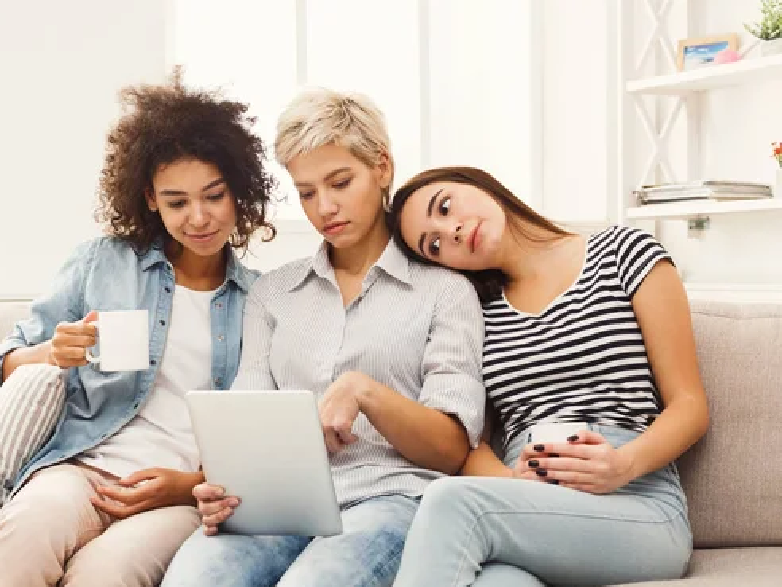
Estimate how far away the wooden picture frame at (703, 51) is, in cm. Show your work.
Opposite edges: (676, 55), (738, 47)
Physical size ≈ 21.6 cm
Apparent size = √((738 - 676)² + (55 - 47)²) = 63 px
Focal length ≈ 1180 px
Distance from the camera = focal length × physical size / apparent size = 1180 × 21.6 / 63 = 404.6 cm
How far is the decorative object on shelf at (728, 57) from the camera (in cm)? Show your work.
Opposite edges: (714, 57), (740, 55)
Physical size ≈ 8.5 cm
Apparent size = √((740 - 714)² + (57 - 55)²) = 26 px
Distance from the camera = focal length × physical size / apparent size = 1180 × 8.5 / 26 = 385.8 cm
